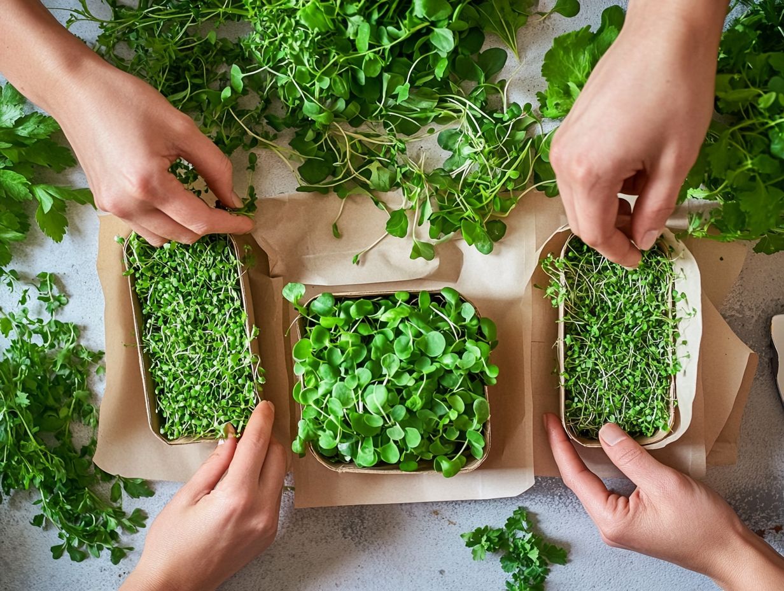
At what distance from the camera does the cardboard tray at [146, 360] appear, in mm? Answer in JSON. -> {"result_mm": 541}
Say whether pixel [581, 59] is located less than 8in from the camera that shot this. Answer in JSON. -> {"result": false}
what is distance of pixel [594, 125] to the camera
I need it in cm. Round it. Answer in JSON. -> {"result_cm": 41}
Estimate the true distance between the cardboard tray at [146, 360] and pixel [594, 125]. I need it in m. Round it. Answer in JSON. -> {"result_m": 0.31}
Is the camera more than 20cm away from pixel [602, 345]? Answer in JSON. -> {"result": true}
